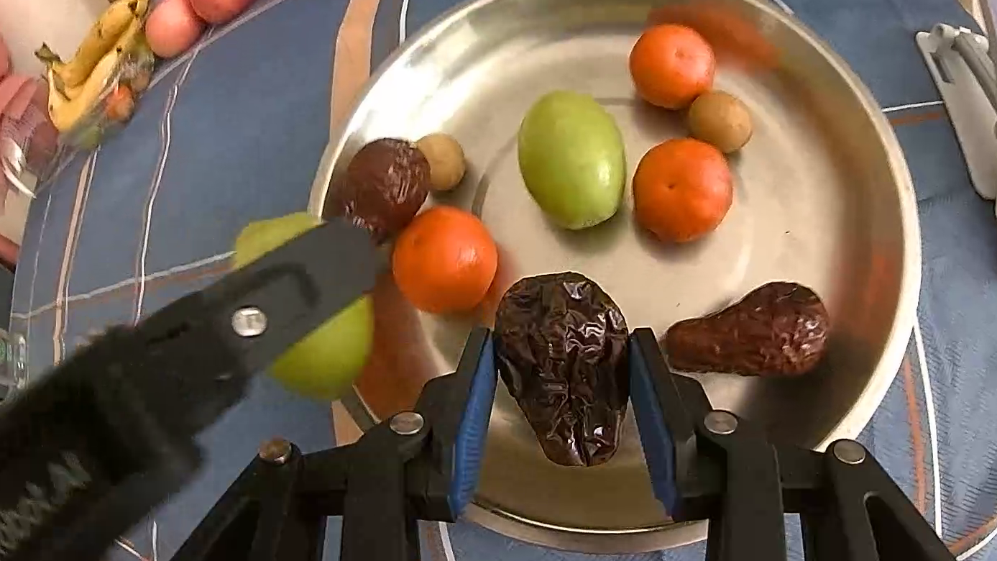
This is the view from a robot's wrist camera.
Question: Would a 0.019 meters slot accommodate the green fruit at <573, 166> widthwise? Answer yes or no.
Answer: No.

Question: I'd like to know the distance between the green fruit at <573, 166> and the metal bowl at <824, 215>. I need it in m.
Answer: 0.103 meters or so.

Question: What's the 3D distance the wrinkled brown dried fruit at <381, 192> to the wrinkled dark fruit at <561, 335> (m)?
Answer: Best guess: 0.083 meters.

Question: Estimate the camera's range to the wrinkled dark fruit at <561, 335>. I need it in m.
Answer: Somewhere near 0.105 meters.

